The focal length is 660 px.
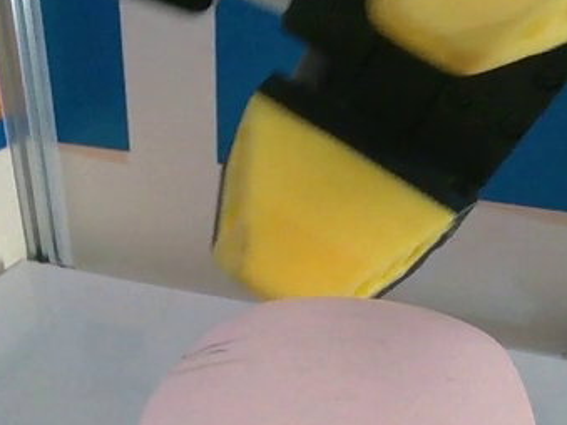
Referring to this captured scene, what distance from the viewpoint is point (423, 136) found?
169mm

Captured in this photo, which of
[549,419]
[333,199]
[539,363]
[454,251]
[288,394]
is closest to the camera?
[288,394]

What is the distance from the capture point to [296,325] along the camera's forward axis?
0.270 feet

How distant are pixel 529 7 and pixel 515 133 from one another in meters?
0.085

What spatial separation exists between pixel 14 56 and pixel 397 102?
0.694 metres

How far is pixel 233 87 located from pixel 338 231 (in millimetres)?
606

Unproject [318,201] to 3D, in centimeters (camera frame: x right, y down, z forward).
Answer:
(0.8, -0.2, 14.4)

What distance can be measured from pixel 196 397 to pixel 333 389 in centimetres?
1.4

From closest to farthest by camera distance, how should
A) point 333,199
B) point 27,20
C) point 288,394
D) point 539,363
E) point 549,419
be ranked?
point 288,394
point 333,199
point 549,419
point 539,363
point 27,20

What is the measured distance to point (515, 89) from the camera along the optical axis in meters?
0.153

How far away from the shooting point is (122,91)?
0.768 meters

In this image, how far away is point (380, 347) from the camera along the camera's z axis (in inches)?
3.02

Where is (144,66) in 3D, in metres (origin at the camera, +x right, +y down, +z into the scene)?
(-0.153, -0.162, 0.747)

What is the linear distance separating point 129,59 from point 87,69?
0.056 metres

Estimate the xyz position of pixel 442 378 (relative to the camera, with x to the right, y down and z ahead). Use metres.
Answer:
(0.017, 0.018, 0.071)

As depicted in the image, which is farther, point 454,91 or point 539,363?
point 539,363

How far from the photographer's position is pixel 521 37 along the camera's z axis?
3.17 inches

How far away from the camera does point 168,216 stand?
0.811 m

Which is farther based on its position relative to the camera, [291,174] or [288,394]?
[291,174]

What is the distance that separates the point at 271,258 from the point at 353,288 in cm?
1.7

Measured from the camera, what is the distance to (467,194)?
169 millimetres

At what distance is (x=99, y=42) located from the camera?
2.477ft

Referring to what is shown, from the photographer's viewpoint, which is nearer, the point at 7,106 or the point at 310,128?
the point at 310,128
